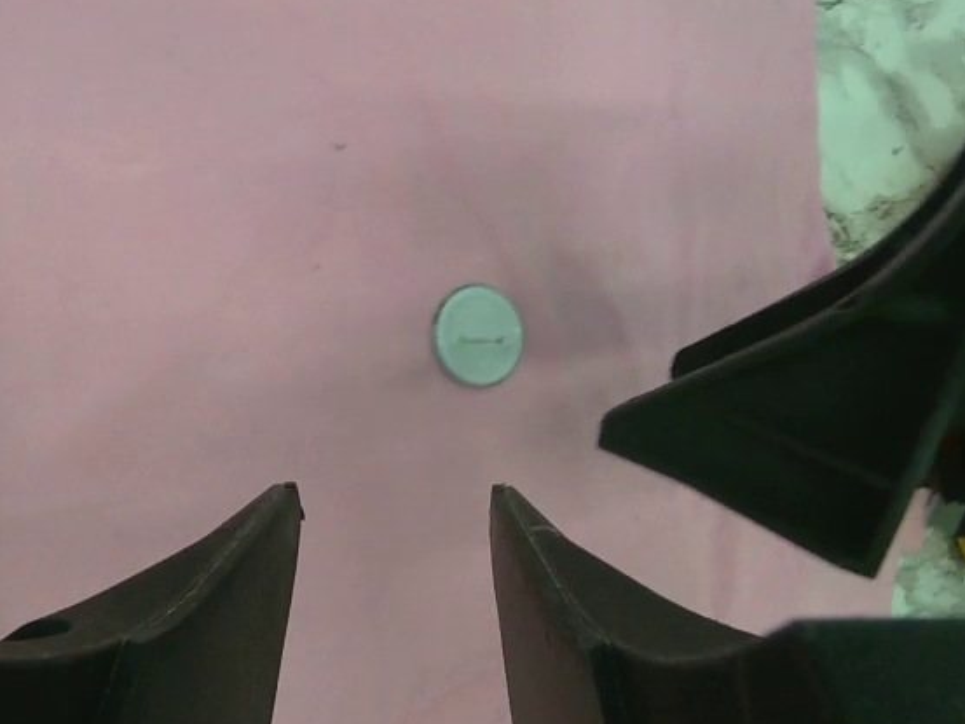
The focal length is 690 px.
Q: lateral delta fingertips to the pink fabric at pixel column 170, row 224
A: 0.082 metres to the left.
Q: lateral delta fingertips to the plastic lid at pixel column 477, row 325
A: 0.030 metres to the right.
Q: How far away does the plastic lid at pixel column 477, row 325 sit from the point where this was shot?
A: 0.288 metres.
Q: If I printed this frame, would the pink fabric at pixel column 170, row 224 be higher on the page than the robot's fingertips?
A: Yes.
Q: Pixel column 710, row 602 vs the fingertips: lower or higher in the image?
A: Lower.
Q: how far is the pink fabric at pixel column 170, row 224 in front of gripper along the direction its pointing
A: 0.125 metres.
